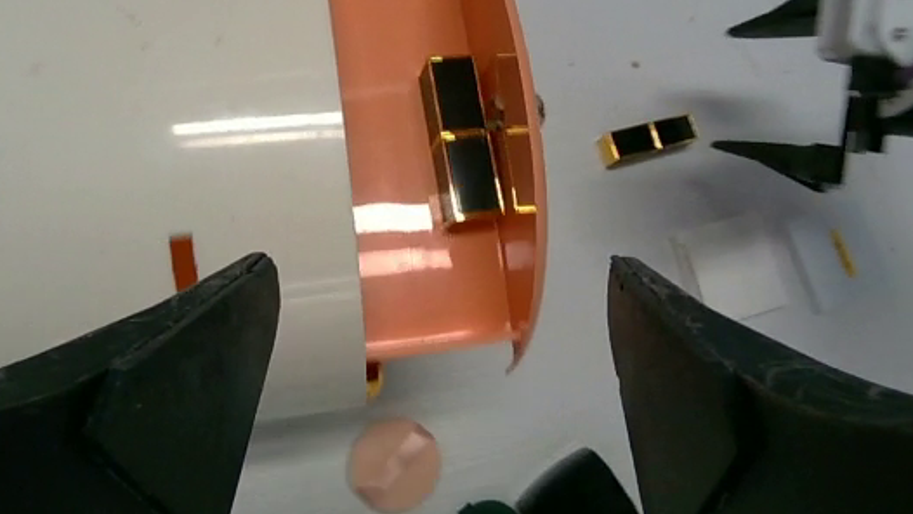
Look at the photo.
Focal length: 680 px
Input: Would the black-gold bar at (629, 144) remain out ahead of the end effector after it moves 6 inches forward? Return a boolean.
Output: True
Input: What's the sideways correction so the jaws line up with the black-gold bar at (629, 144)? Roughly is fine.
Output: Right: 0.13 meters
